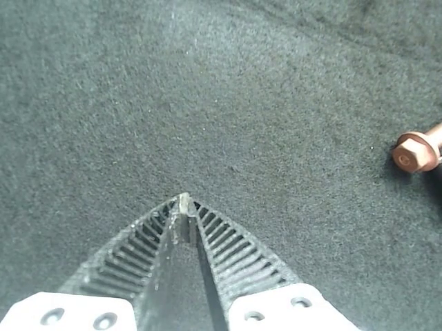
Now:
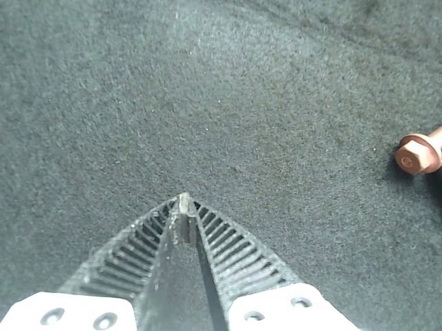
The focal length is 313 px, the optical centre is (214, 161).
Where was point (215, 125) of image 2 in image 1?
[212, 125]
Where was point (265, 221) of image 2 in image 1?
[263, 221]
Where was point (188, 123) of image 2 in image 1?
[185, 123]
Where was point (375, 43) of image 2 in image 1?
[371, 42]
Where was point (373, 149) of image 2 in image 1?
[371, 147]
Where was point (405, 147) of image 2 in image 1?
[402, 145]
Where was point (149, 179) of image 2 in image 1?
[146, 179]
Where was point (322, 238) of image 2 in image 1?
[320, 237]
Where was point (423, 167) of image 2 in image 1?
[421, 165]
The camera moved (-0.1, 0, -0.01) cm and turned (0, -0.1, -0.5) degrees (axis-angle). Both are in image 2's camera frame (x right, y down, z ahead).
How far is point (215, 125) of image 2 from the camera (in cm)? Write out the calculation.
Same point in image 1: (212, 125)
Lens distortion: small
Corrected for the turn = (212, 125) rotated by (0, 0.1, 0.5) degrees = (213, 125)
Parallax in x = 213 - 215 = -2 px, too small to triangulate
Estimated depth ≈ 13.7 cm
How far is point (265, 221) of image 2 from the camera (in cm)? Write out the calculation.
Same point in image 1: (263, 221)
Lens distortion: small
Corrected for the turn = (263, 221) rotated by (0, 0.1, 0.5) degrees = (263, 221)
Parallax in x = 263 - 265 = -2 px, too small to triangulate
Estimated depth ≈ 13.5 cm
